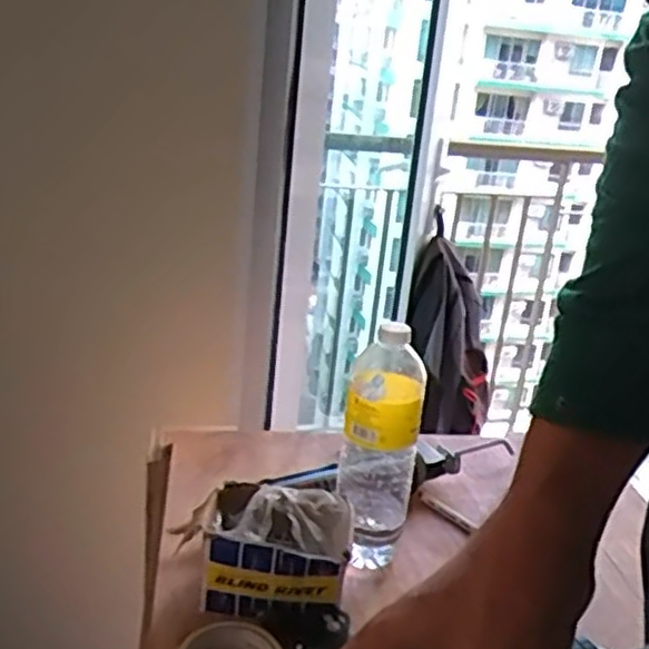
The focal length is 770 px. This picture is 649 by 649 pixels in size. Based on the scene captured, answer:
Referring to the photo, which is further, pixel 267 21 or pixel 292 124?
pixel 292 124

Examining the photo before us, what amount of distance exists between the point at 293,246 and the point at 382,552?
2.098ft

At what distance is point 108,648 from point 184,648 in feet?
2.762

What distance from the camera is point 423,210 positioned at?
1.685 m

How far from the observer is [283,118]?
117.8 centimetres

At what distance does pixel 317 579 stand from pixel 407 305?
3.441ft

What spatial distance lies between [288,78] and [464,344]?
82.6 centimetres

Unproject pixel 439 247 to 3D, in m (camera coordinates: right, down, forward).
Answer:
(0.254, -0.170, 1.694)

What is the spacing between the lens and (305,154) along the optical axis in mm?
1288

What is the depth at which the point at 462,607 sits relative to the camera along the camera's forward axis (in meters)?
0.324

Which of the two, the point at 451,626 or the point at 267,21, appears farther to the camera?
the point at 267,21

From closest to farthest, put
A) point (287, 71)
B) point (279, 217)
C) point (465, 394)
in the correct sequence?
point (287, 71) → point (279, 217) → point (465, 394)

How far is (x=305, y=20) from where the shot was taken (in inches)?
45.41

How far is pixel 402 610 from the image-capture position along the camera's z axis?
1.126 feet

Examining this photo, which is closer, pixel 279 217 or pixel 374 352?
pixel 374 352

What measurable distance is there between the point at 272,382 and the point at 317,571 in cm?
70.2

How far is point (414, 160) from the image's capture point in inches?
65.26

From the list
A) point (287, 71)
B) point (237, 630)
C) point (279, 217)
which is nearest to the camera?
point (237, 630)

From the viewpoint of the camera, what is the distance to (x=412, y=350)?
2.438 feet

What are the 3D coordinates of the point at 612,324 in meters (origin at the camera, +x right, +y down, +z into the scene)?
(0.125, 0.000, 0.331)

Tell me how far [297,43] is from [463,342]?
2.712 feet

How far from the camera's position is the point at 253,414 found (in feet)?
4.514

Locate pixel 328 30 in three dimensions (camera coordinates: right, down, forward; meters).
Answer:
(0.007, -0.482, 1.247)
